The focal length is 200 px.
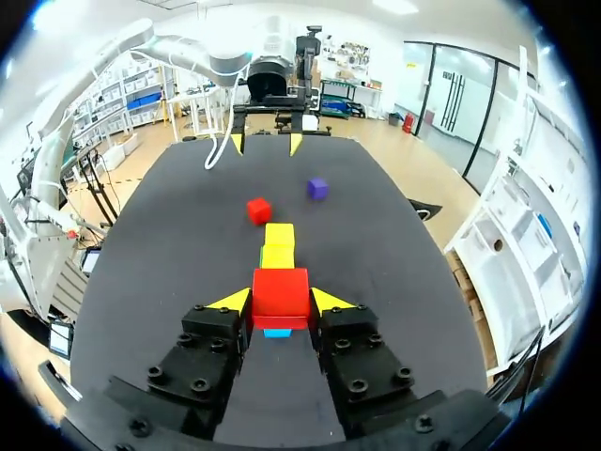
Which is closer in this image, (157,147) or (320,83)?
(157,147)

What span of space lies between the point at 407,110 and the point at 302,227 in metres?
5.07

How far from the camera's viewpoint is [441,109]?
2687mm

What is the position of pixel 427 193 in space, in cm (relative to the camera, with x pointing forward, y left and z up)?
(190.3, -164.7, 30.0)

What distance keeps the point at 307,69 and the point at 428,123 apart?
123.76 inches

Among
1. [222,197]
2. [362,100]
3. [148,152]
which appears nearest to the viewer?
[222,197]

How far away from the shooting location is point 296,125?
32.3 cm

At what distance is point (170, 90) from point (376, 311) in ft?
15.56

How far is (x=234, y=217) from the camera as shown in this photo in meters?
0.35

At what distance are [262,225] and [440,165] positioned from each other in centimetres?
358.1

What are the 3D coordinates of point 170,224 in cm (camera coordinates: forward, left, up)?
(32.7, 22.0, -1.0)

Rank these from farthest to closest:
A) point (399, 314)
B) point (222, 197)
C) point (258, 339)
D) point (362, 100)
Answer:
point (362, 100)
point (222, 197)
point (399, 314)
point (258, 339)

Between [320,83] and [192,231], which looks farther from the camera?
[320,83]

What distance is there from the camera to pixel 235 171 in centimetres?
45.9

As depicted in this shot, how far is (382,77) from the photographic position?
3.44 m

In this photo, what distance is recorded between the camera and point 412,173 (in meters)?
2.20

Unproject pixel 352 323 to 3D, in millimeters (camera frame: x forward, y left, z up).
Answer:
(64, -24, -39)

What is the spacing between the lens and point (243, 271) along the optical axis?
273 mm

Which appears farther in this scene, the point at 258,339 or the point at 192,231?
the point at 192,231

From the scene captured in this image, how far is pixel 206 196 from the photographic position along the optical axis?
0.39 m

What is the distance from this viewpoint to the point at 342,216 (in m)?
0.36

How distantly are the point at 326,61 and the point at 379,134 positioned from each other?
2030 mm

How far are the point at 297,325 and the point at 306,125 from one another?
2.47 m
